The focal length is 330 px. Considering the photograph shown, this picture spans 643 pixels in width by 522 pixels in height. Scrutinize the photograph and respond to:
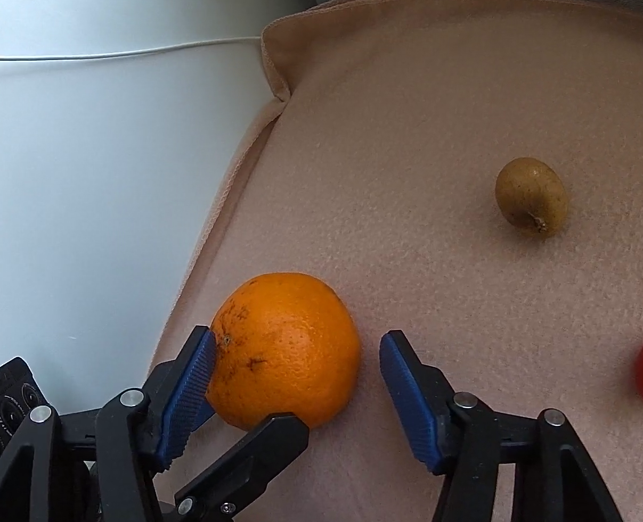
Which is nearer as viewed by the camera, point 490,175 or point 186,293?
point 490,175

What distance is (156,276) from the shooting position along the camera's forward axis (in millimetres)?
212

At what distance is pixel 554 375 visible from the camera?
0.09 meters

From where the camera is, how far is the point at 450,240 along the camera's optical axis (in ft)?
0.42

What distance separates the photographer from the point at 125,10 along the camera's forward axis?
0.429 ft

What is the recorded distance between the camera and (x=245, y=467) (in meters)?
0.09

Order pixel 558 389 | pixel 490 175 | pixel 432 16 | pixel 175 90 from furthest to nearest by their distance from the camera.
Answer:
pixel 175 90, pixel 432 16, pixel 490 175, pixel 558 389

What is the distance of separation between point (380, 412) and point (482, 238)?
0.264 ft

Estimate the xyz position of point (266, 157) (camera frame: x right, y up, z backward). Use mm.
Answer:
(-38, 72, -220)

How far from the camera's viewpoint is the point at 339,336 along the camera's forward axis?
0.388 feet

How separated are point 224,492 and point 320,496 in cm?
6.1

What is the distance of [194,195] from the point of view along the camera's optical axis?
0.701 feet

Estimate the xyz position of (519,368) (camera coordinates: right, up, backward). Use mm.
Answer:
(70, -38, -96)

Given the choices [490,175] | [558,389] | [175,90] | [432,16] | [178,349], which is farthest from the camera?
[178,349]

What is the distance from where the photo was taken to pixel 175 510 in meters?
0.08

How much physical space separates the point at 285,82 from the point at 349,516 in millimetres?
273

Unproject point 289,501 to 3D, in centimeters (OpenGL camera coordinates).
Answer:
(-1.3, -11.9, -12.9)

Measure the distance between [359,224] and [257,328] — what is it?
0.07 m

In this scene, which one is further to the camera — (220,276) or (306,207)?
(220,276)

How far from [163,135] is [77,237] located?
0.282 feet

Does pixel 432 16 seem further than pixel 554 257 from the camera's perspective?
Yes

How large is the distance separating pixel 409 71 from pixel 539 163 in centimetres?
10.5

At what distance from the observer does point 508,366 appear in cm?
9.9
